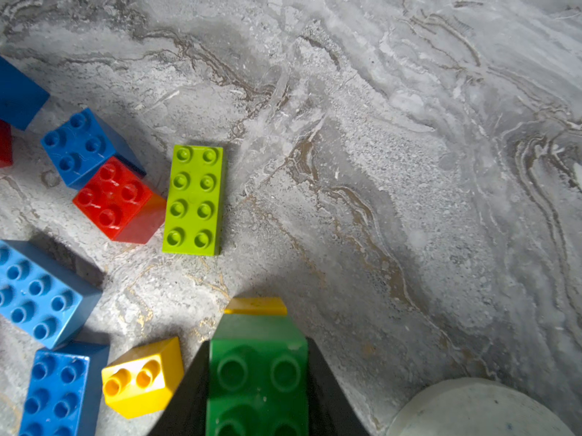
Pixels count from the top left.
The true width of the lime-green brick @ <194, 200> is 34 millimeters.
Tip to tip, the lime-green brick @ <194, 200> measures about 63 millimeters.
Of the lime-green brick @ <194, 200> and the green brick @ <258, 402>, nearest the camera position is the green brick.
